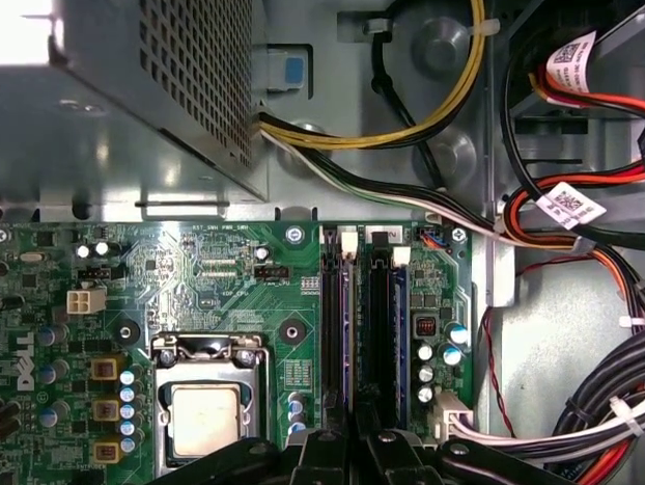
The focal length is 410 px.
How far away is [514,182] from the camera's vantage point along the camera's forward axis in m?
0.189

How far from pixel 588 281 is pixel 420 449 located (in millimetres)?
148

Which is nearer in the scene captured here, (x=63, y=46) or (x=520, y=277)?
(x=63, y=46)

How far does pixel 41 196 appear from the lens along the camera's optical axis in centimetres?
16.6

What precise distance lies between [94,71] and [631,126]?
22.4 cm

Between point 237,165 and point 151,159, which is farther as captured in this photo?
point 237,165

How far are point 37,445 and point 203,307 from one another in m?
0.098

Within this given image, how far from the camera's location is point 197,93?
3.58 inches

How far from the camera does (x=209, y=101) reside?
10.0 centimetres

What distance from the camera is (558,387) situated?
200mm

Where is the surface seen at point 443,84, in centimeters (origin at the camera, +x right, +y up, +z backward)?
(5.7, 7.5, -19.5)

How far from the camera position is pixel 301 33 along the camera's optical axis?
0.643ft

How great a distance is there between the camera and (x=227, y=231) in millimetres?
186

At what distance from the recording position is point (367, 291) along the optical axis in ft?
0.560

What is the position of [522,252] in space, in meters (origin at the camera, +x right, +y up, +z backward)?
(0.095, -0.005, -0.196)

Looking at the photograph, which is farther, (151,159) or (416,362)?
(416,362)

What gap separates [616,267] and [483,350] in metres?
0.067
